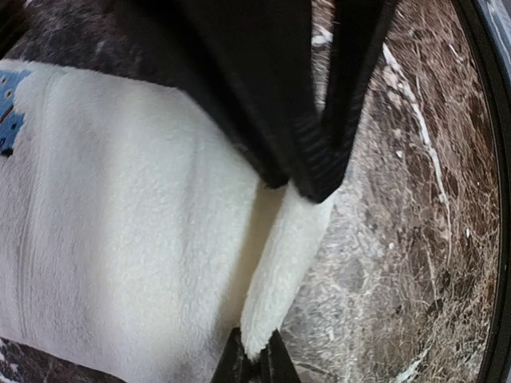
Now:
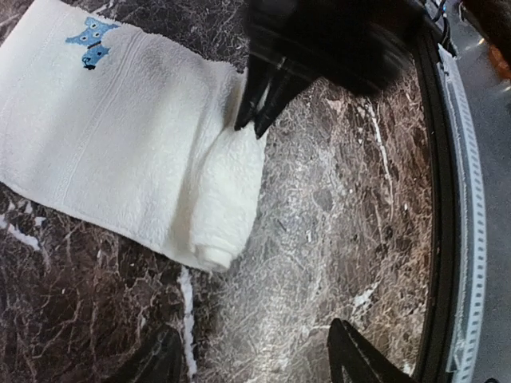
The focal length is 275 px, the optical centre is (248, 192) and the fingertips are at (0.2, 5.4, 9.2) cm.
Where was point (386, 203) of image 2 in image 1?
[442, 240]
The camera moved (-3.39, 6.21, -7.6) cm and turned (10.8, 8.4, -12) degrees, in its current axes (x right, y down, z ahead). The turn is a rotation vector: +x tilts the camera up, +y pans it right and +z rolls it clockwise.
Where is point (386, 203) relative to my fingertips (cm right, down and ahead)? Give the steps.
Same point in image 1: (442, 240)
Lens distortion: too large to triangulate
Estimated depth ≈ 20.6 cm
Right of the camera ≈ 11.3 cm
Down from the camera ≈ 0.9 cm
From the fingertips = (right, down, depth) - fingertips = (11.3, 0.9, 20.6) - (0.2, 5.4, 9.2) = (11.1, -4.5, 11.4) cm
Between the fingers? no
